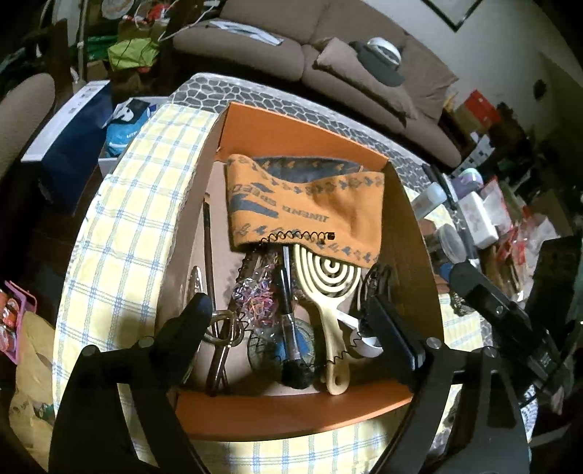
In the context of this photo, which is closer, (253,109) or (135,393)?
(135,393)

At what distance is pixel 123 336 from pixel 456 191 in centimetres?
95.2

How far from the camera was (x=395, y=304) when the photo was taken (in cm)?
24.6

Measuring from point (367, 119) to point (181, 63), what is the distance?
0.921 m

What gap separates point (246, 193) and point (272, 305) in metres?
0.120

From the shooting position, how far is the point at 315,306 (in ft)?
0.773

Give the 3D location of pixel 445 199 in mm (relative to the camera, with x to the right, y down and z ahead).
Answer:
(244, -56, 290)

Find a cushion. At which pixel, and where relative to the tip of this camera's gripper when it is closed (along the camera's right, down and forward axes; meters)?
[350,58], offset (0.268, -0.812, 0.612)

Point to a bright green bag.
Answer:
(131, 51)

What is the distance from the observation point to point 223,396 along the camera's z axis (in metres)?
0.154

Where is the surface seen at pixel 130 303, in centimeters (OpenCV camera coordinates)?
(-14.7, 6.3, 16.4)

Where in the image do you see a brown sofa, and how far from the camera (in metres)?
[277, 55], 0.721 metres

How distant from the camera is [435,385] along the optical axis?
4.6 cm

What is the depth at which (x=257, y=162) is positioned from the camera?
11.19 inches

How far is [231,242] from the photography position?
9.26 inches

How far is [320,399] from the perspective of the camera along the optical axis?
16.4cm

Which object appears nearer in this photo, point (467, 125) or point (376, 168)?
point (376, 168)

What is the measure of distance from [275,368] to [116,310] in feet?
0.521

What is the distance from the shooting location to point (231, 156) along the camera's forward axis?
10.50 inches

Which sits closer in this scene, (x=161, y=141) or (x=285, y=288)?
(x=285, y=288)
